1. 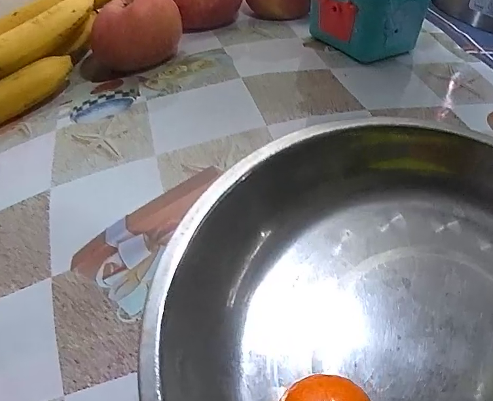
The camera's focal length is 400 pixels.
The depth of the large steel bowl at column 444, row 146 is 19.1 cm.
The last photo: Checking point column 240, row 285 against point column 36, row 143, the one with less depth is point column 240, row 285.
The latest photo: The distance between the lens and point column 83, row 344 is 16.0 cm.
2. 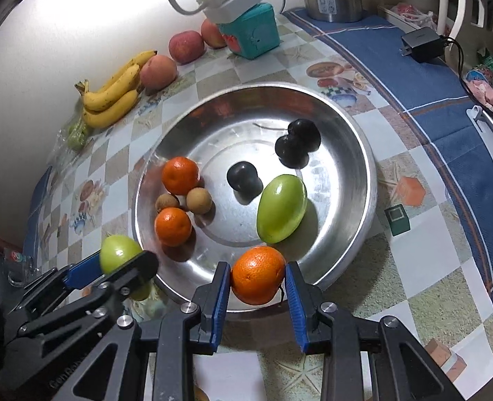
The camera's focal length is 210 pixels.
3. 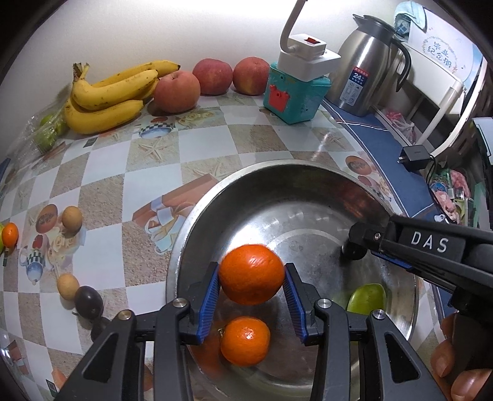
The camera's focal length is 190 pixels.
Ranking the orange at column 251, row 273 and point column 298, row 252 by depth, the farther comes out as point column 298, row 252.
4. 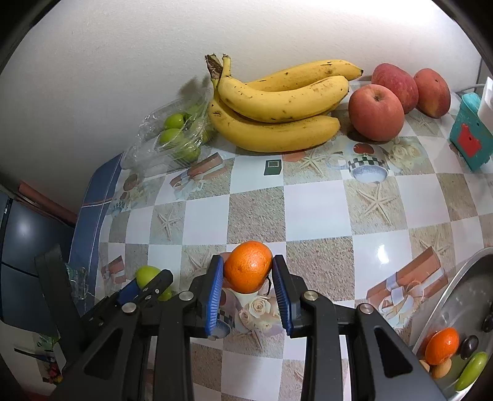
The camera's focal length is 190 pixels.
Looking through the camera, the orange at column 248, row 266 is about 10.9 cm away.
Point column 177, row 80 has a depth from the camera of 27.2 cm.
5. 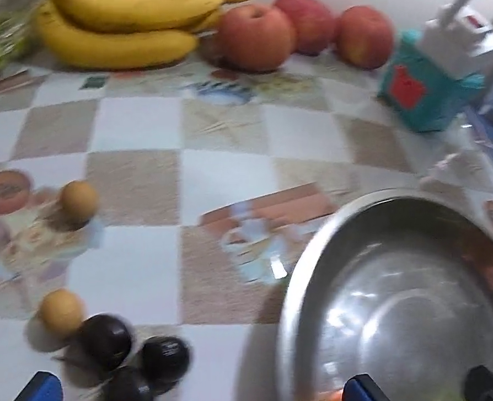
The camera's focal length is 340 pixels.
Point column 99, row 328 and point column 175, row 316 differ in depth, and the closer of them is point column 99, row 328.
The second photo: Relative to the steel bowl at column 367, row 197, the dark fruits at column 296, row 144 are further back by 5.0 cm.
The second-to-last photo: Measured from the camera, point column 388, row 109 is 13.8 cm away.
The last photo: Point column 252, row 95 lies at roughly 29.1 cm from the camera.
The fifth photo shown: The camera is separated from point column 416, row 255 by 22.5 cm.
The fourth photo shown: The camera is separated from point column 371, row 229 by 15.5 cm.
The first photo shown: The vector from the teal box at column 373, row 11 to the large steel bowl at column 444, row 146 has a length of 13.4 cm.
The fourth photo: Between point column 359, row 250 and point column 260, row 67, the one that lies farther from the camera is point column 260, row 67.
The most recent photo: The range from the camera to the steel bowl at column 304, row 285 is 16.3 cm.
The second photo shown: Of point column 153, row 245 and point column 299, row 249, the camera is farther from point column 153, row 245.
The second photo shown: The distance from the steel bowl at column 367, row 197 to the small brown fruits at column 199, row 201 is 14.3 cm.
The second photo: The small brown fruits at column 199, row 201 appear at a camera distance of 19.3 cm.
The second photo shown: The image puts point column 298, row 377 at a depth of 12.2 cm.
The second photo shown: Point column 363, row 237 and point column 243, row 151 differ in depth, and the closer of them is point column 363, row 237.
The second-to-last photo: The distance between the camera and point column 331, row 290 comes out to 15.2 cm.
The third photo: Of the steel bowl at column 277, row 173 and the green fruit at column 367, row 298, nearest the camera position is the green fruit.
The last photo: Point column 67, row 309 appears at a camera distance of 14.4 cm.
